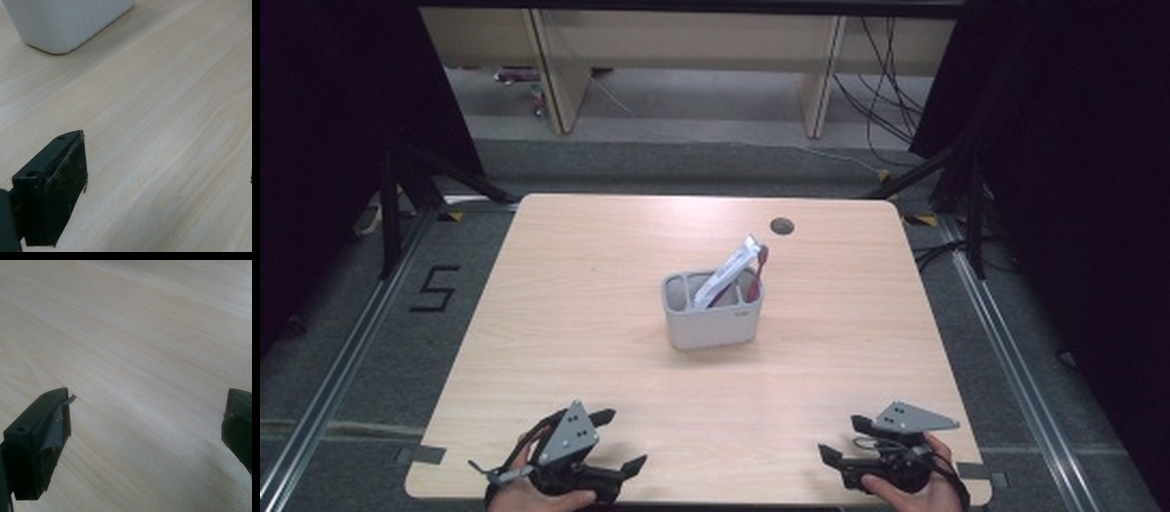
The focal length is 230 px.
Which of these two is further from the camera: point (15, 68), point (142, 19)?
point (142, 19)
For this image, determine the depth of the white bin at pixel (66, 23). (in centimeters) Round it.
around 21 centimeters
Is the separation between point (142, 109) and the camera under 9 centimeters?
no
